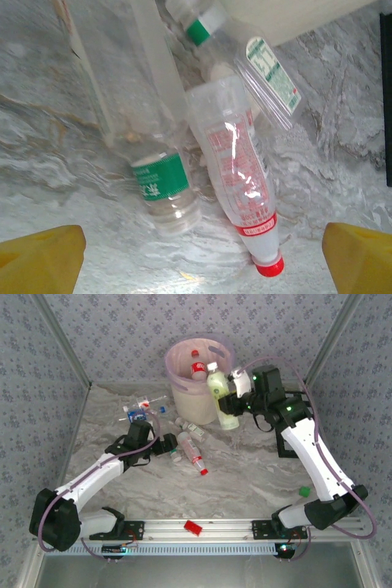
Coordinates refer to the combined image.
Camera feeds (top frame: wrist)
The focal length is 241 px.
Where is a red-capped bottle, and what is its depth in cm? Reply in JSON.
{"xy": [236, 178], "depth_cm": 20.1}
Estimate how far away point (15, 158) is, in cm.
16.4
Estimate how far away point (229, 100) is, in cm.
18.6
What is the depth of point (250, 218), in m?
0.213
